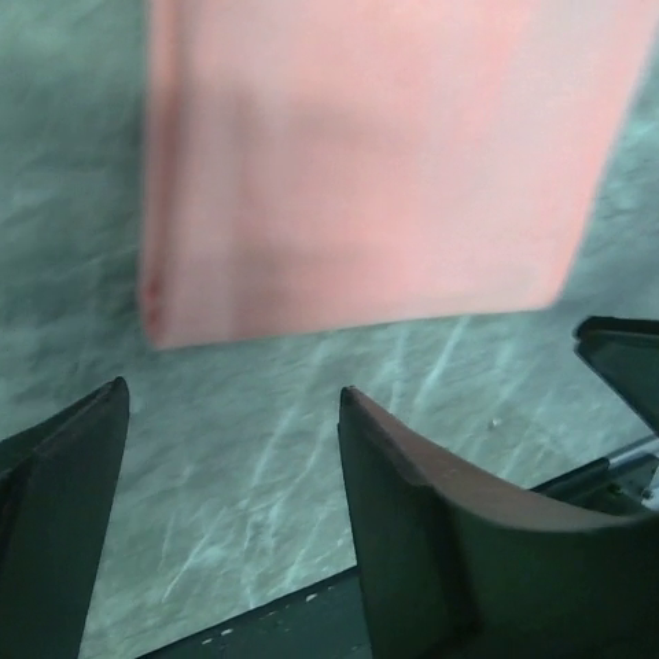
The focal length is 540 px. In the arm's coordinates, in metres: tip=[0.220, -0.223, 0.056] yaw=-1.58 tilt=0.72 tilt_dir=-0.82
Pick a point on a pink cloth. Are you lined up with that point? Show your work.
Pink cloth: at (367, 161)
Spot straight below the gripper: (177, 349)
Error right in the image: about 0.072 m
Error up in the image: about 0.057 m
Image right, in the arm's axes = (cos(yaw), sin(yaw)) = (cos(-1.58), sin(-1.58)) = (-0.009, -1.000)
Image up, in the arm's axes = (-sin(yaw), cos(yaw)) = (1.000, -0.009)
Move = error right * image right + error up * image up = 0.072 * (-0.009, -1.000) + 0.057 * (1.000, -0.009) = (0.056, -0.073) m
Goal = tip + move = (0.220, -0.223) + (0.056, -0.073) = (0.276, -0.296) m
Length of the move = sqrt(0.056^2 + (-0.073)^2) = 0.092 m
Lined up (within 0.02 m)? 0.092 >= 0.02, so no
